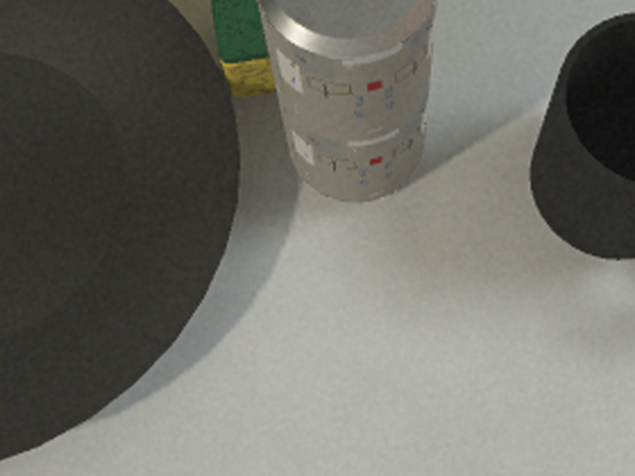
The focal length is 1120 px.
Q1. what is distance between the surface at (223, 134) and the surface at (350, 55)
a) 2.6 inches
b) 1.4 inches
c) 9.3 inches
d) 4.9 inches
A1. d) 4.9 inches

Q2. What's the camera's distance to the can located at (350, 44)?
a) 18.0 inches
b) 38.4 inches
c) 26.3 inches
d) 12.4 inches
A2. d) 12.4 inches

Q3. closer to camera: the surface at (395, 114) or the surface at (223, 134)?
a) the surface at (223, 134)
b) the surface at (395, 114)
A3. b) the surface at (395, 114)

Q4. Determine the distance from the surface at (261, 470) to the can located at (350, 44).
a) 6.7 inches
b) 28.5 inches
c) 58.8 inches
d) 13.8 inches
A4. a) 6.7 inches

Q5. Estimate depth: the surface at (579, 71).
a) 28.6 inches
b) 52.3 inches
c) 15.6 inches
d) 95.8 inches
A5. c) 15.6 inches

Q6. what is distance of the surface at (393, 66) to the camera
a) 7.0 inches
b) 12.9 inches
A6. b) 12.9 inches

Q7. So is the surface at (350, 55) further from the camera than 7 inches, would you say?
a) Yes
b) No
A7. a) Yes

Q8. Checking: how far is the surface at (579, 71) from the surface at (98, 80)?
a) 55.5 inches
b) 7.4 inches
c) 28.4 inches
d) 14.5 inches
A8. b) 7.4 inches

